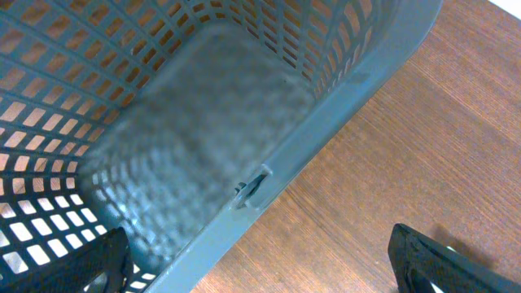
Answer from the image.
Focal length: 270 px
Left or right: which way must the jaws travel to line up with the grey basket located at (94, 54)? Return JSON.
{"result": "left"}
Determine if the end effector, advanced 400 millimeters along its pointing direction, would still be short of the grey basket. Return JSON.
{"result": false}
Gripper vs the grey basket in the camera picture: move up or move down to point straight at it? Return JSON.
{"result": "up"}
